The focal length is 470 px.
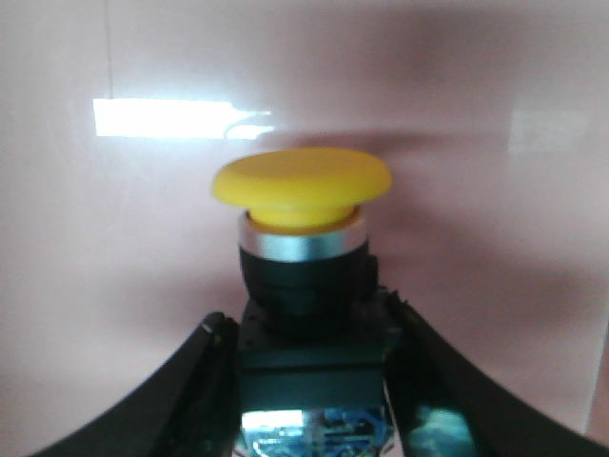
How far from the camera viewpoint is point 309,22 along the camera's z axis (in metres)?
0.135

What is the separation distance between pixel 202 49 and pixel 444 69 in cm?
7.1

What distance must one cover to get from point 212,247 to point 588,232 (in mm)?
121

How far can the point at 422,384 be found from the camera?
79 mm

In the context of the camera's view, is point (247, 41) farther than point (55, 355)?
No

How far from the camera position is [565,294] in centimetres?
15.7

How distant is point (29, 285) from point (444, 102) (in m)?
0.143

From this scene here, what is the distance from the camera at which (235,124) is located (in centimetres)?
14.1

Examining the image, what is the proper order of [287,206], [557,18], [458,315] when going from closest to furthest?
1. [287,206]
2. [557,18]
3. [458,315]

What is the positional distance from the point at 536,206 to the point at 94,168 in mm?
138

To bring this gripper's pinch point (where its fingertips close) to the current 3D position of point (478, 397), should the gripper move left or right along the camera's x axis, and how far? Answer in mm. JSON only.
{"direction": "right", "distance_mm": 25}

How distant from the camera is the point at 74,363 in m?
0.160

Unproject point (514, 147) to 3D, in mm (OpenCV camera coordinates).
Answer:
(65, -22, 144)

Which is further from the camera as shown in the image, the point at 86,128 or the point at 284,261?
the point at 86,128

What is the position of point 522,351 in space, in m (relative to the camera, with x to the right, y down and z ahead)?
(0.076, 0.046, 0.162)

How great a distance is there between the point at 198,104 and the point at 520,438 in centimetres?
11.6

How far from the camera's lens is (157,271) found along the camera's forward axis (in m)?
0.152

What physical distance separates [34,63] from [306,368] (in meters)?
0.116

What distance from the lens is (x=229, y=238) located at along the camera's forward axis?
0.150 meters

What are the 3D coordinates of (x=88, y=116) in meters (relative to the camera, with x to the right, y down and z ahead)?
(-0.063, -0.030, 0.140)

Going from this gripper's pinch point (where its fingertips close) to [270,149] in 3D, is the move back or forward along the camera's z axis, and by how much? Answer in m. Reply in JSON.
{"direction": "forward", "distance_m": 0.027}

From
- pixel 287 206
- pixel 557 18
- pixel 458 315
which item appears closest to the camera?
pixel 287 206

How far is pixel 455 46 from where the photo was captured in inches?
5.38

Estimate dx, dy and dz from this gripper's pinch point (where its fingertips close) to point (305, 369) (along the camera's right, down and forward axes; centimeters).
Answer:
(-0.2, -0.1, -2.2)

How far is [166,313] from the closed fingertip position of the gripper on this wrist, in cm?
6.2

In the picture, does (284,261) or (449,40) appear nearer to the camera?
(284,261)

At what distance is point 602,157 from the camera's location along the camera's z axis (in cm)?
14.6
